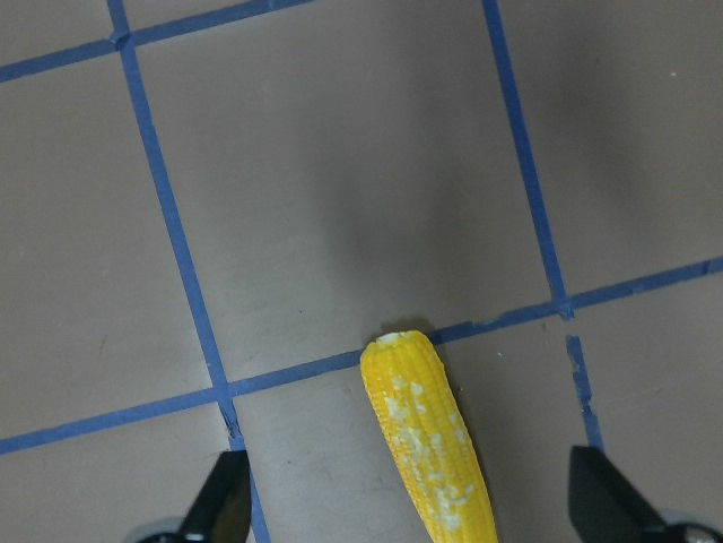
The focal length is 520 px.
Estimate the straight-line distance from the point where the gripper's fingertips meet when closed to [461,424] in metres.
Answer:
0.174

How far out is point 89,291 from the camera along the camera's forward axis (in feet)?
1.145

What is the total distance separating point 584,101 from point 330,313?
0.723 feet

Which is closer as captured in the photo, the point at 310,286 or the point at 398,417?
the point at 398,417

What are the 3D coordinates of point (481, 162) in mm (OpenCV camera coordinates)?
(78, -74, 348)

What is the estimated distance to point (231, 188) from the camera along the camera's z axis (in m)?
0.346

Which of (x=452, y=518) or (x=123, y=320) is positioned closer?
(x=452, y=518)

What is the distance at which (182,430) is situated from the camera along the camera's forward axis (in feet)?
1.168

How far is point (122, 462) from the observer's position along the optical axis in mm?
356

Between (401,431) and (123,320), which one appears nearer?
(401,431)

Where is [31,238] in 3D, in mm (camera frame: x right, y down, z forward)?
(-221, -23, 346)

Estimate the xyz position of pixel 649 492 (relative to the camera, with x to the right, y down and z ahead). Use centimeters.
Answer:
(19.8, 15.3, 36.4)

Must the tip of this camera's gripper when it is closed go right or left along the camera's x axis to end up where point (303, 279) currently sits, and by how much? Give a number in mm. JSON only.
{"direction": "left", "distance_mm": 53}

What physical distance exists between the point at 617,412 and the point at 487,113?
0.728ft

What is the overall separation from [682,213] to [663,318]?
2.84 inches

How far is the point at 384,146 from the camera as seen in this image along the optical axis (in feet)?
1.137

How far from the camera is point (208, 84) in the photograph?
0.342 m

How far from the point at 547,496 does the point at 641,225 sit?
19.6 centimetres

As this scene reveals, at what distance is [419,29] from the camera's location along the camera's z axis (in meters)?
0.342

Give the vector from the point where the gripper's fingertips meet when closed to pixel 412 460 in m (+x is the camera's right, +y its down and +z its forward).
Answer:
(0.017, 0.055, 0.155)

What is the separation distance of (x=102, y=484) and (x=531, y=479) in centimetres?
29.5

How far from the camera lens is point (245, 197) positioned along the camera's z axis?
347 millimetres

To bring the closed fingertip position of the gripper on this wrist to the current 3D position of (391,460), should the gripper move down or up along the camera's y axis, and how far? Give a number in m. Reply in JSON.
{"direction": "down", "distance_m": 0.072}

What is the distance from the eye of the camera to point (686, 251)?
35.4 cm

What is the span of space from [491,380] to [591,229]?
0.401 ft
